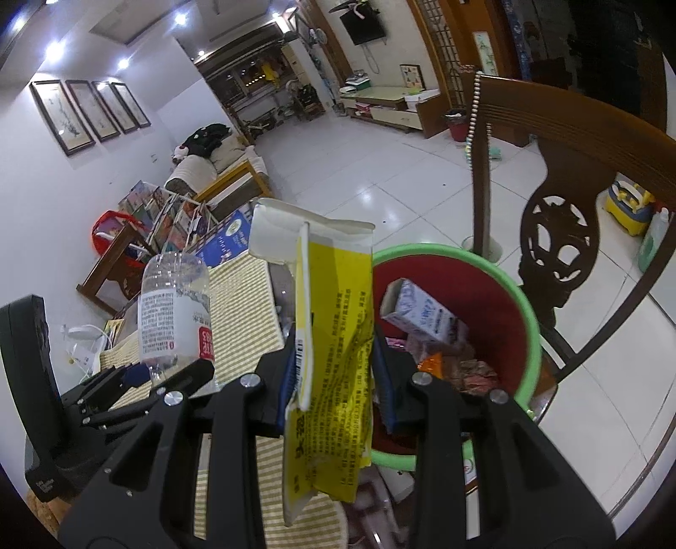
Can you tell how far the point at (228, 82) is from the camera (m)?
It's roughly 4.207 metres from the lens.

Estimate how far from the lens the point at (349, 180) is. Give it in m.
About 2.145 metres from the camera.

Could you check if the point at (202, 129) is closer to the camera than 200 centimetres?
no

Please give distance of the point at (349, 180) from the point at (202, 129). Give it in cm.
That's roughly 229.3 centimetres.

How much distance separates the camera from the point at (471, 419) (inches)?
About 2.5 inches.

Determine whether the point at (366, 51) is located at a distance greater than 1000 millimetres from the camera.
yes

